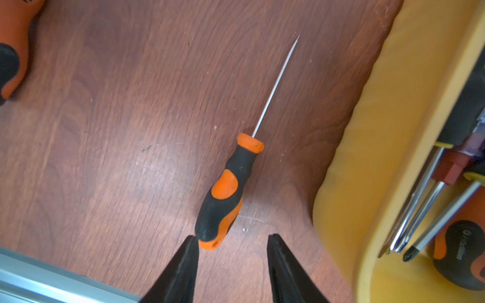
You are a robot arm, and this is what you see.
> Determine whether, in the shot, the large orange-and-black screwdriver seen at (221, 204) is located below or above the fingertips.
above
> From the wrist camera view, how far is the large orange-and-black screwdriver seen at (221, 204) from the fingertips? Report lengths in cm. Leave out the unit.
2.9
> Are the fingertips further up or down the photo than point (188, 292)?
up
